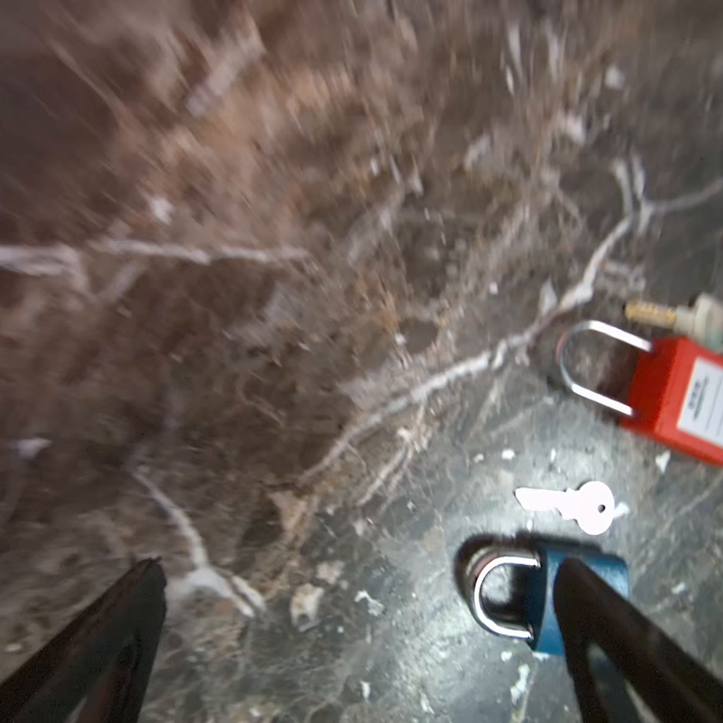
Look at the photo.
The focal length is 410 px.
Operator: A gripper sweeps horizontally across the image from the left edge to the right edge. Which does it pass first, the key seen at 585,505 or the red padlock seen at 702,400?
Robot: The key.
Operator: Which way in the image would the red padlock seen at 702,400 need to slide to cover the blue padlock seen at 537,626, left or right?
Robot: Left.
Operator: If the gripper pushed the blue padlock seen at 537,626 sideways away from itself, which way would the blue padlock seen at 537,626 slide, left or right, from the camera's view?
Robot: Right.
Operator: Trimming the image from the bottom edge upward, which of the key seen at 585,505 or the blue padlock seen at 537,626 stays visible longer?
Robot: The key.
